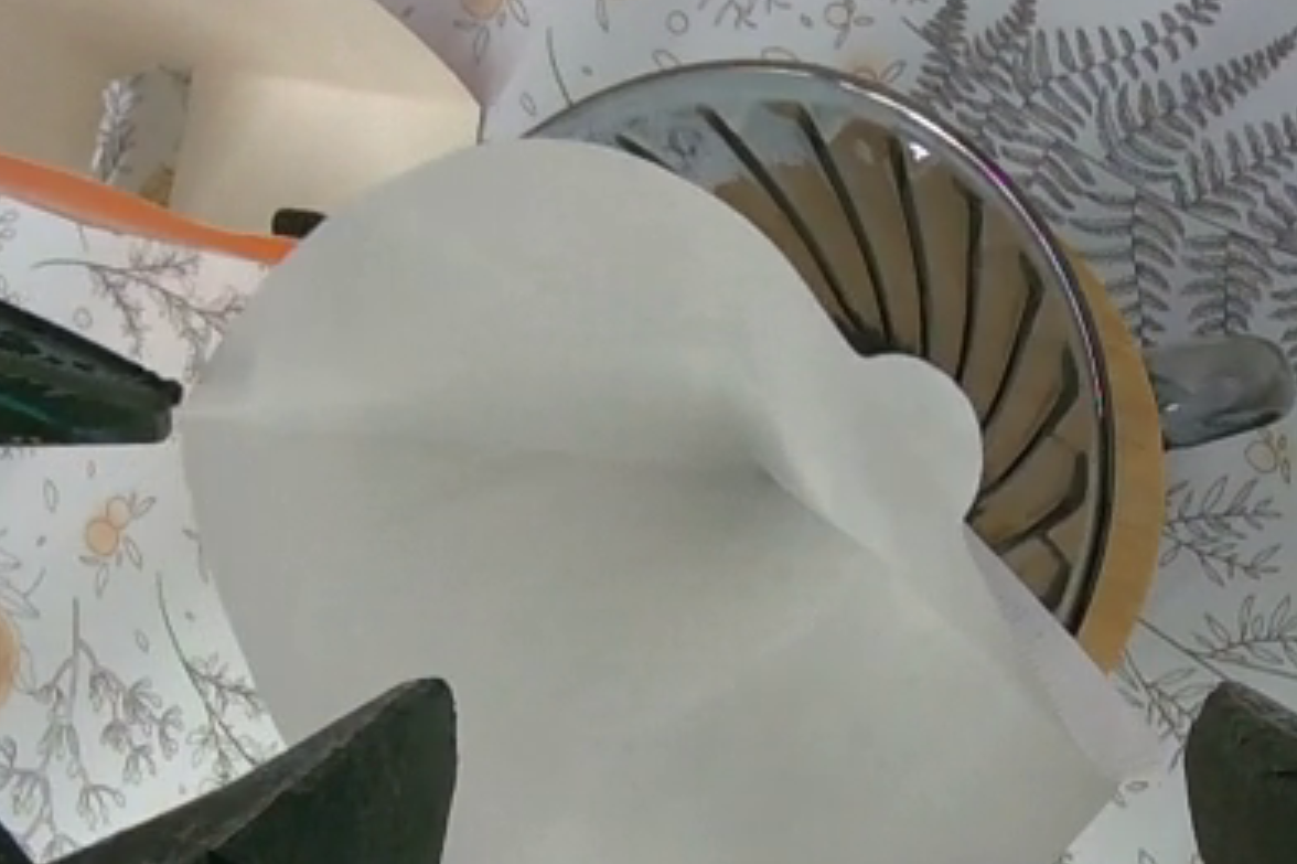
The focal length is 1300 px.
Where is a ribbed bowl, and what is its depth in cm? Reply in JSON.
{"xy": [901, 226], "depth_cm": 18.0}
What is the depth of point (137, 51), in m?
0.385
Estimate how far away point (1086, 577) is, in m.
0.170
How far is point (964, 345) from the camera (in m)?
0.182
